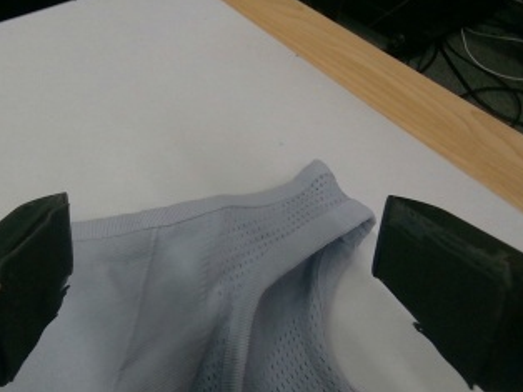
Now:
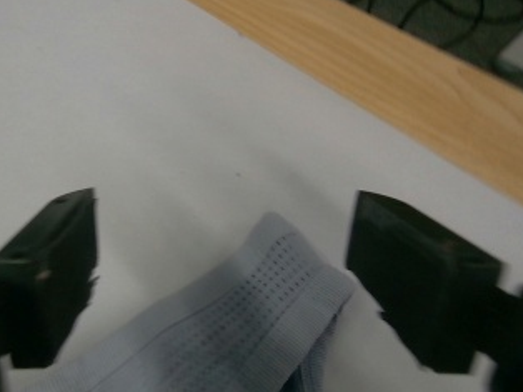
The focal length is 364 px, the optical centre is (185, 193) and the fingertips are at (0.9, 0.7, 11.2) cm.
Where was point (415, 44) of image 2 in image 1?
[439, 89]
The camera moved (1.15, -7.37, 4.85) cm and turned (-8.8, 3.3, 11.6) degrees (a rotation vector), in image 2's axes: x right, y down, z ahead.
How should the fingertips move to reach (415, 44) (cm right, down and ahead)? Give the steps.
Match in image 1: (439, 89)
Lens distortion: small
Without the rotation = (439, 89) rotated by (8.8, -3.3, -11.6) degrees = (393, -19)
Parallax in y = -19 − 44 = -63 px
Pixels from centre = -19 − 193 = -212 px
Depth = (focal length × move down − pixels from centre × move ahead) / parallax = (364 × (-7.37) − (-212) × 4.85) / (-63) = (-2682.68 − (-1028.2)) / (-63) = -1654.48 / (-63) = 26.3 cm
Right of the camera ≈ 16.8 cm
Down from the camera ≈ -10.8 cm
Offset = (right, down, depth) − fingertips = (16.8, -10.8, 26.3) − (0.9, 0.7, 11.2) = (15.9, -11.5, 15.1) cm
Between the fingers? no
